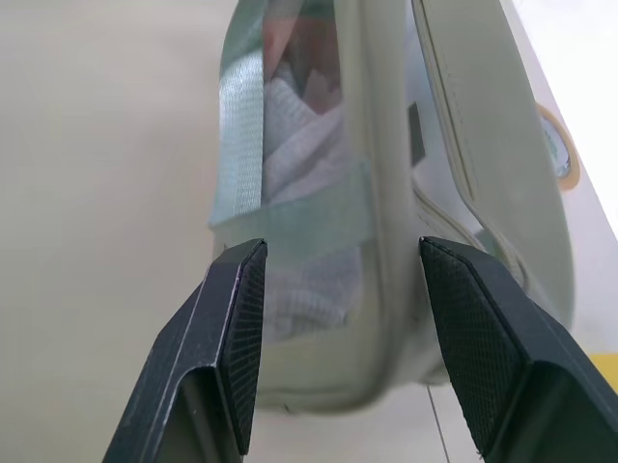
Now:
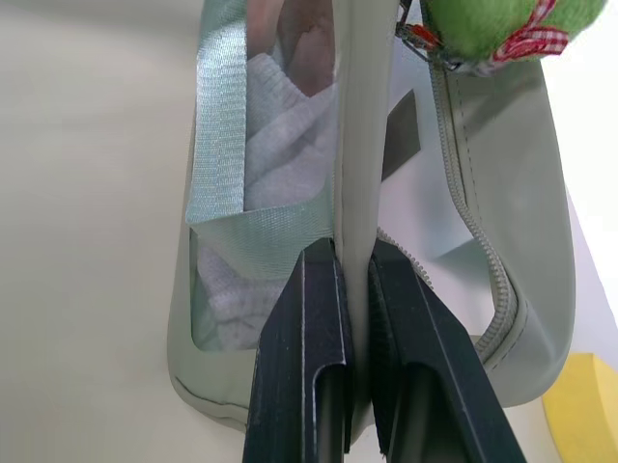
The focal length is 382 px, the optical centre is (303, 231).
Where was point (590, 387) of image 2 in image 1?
out of view
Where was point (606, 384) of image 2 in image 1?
out of view
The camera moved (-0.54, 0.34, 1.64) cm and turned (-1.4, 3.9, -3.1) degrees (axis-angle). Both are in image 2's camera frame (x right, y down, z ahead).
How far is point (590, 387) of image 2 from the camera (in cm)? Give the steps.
Same point in image 1: out of view, so can't triangulate
Depth ≈ 31.5 cm
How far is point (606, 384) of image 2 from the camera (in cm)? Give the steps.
Same point in image 1: out of view, so can't triangulate
Depth ≈ 32.4 cm
